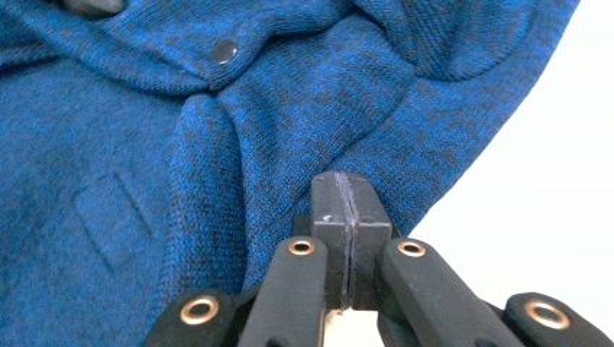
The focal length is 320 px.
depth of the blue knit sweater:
5 inches
